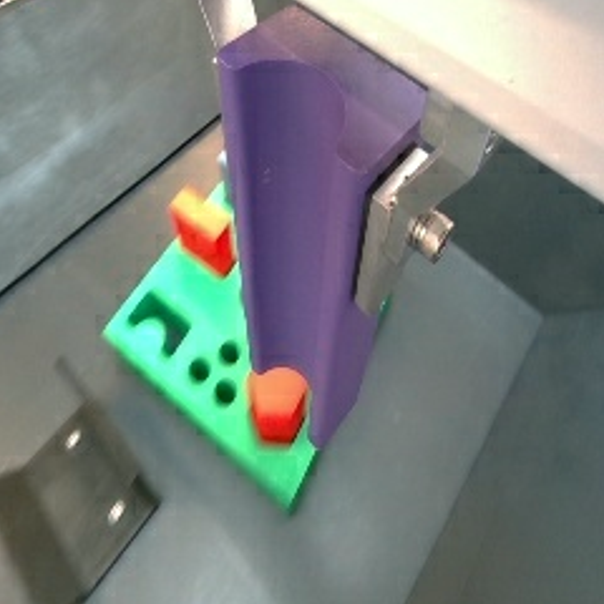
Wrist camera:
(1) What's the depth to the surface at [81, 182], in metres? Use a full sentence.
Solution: Measured from the camera, the surface at [81, 182] is 0.501 m away.
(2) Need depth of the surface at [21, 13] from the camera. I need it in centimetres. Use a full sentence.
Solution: In camera coordinates, the surface at [21, 13] has a depth of 46.8 cm.
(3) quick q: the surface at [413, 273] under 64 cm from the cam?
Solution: yes
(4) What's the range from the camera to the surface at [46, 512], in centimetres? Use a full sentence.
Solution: The z-distance from the camera to the surface at [46, 512] is 35.9 cm.
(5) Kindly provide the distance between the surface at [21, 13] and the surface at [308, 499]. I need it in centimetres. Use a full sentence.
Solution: The direct distance between the surface at [21, 13] and the surface at [308, 499] works out to 55.0 cm.
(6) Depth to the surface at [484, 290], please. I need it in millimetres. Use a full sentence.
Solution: The range from the camera to the surface at [484, 290] is 491 mm.
